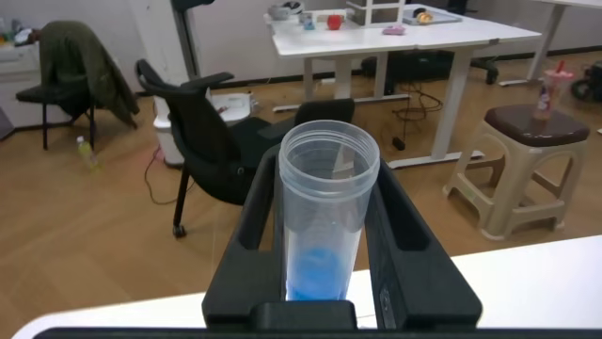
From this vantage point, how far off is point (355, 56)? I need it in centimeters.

I'd say 134.3cm.

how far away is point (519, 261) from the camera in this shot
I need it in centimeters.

Maybe 38.0cm.

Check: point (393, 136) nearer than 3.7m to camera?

yes

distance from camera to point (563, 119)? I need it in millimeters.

I'd estimate 1169mm.

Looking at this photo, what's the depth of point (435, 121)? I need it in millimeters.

Roughly 2191mm.

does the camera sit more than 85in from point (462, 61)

no

